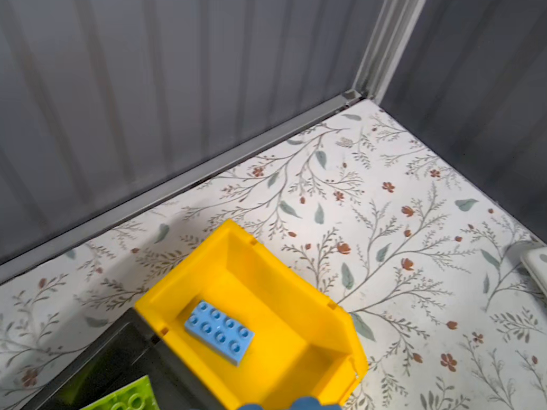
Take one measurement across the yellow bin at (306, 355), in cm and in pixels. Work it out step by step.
Real size ≈ 12.0 cm
Edge pixels: (205, 384), (311, 286)
Size in the image = √((311 - 205)² + (384 - 286)²) = 144 px
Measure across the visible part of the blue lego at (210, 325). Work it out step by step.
Real size ≈ 6.4 cm
Edge pixels: (191, 312), (247, 350)
Size in the image = √((247 - 191)² + (350 - 312)²) = 68 px
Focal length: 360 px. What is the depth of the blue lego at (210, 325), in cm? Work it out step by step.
Distance from the camera = focal length × real size / size in the image = 360 × 6.4 / 68 = 33.9 cm
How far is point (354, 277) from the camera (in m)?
0.408
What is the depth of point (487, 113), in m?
0.476
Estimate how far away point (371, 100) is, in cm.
59.6
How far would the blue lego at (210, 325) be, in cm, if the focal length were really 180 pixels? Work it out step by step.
Distance from the camera = focal length × real size / size in the image = 180 × 6.4 / 68 = 16.9 cm
